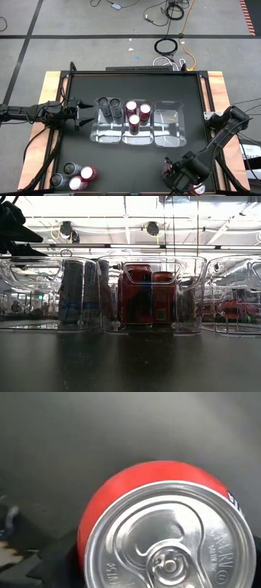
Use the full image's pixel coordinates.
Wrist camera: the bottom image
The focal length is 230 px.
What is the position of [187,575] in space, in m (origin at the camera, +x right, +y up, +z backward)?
(0.020, -0.031, -0.081)

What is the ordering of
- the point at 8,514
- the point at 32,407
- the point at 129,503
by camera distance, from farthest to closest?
the point at 8,514 > the point at 32,407 > the point at 129,503

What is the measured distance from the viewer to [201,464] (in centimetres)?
22.2

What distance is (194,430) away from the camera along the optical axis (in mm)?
217

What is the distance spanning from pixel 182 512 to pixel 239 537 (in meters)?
0.022

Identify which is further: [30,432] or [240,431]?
[30,432]

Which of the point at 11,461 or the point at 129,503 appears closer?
the point at 129,503

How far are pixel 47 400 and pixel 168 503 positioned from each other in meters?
0.203

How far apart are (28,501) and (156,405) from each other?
0.172m

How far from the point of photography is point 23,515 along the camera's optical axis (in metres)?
0.264

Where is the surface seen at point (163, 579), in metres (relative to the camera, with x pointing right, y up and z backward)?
(0.012, -0.032, -0.080)

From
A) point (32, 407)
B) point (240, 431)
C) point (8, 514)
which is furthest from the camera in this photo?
point (8, 514)

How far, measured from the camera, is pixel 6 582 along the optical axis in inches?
2.17

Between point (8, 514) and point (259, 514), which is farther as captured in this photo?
point (8, 514)

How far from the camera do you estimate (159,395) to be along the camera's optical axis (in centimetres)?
21.5

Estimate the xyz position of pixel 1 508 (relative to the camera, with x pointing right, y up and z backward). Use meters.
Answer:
(-0.148, -0.021, -0.266)

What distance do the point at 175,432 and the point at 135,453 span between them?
43 millimetres

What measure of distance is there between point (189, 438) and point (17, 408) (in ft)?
0.579

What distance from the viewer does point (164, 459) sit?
0.226 metres

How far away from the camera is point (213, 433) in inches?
8.50

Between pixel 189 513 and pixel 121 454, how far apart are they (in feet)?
0.527

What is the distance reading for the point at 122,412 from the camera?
0.223 m

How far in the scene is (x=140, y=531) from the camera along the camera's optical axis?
0.262ft
